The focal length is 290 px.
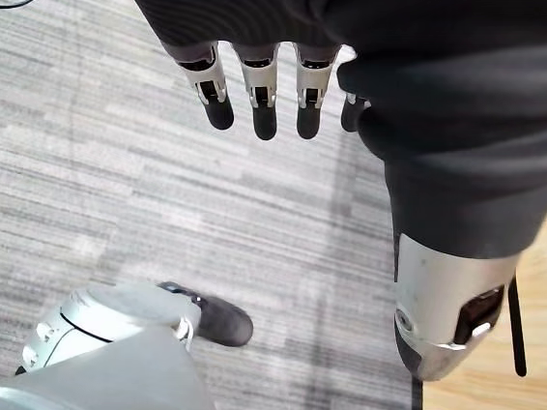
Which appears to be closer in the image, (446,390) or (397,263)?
(397,263)

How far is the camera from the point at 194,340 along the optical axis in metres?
0.52

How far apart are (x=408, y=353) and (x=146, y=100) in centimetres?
71.9

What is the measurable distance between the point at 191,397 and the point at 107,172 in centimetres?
53.5

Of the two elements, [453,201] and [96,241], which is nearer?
[453,201]

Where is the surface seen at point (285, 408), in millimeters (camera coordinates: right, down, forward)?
(22, 358, 513)

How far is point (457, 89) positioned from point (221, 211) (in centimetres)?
58.0

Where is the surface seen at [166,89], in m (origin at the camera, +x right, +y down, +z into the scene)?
(-0.242, -0.264, 0.691)

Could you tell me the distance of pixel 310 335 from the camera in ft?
1.83

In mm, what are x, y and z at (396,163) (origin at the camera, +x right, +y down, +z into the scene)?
(27, -9, 63)

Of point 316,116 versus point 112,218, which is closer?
point 316,116

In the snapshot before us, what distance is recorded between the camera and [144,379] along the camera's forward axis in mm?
171

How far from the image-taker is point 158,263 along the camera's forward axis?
55.3 centimetres

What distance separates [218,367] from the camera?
51.4 cm

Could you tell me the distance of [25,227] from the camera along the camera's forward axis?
540mm

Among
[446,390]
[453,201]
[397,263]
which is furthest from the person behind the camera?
[446,390]

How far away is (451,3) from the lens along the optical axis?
42 mm

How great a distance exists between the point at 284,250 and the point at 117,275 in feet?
1.00

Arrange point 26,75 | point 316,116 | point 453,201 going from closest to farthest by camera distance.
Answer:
1. point 453,201
2. point 316,116
3. point 26,75

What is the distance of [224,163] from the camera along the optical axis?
0.65 metres

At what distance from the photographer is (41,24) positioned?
0.69 metres

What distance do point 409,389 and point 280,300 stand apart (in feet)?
1.02

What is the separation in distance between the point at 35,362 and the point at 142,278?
1.106 feet
